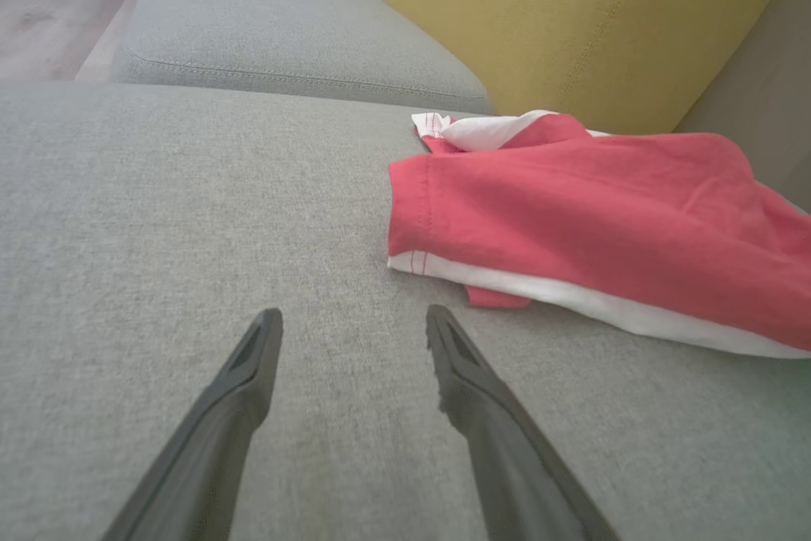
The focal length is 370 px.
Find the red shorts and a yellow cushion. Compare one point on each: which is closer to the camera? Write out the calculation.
Red shorts: pixel (607, 218), depth ≈ 14.4 cm
Yellow cushion: pixel (577, 52), depth ≈ 50.1 cm
Comparison: 14.4 < 50.1
Closer to the camera: red shorts
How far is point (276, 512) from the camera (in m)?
0.099
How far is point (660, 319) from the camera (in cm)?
16.3
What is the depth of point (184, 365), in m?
0.120
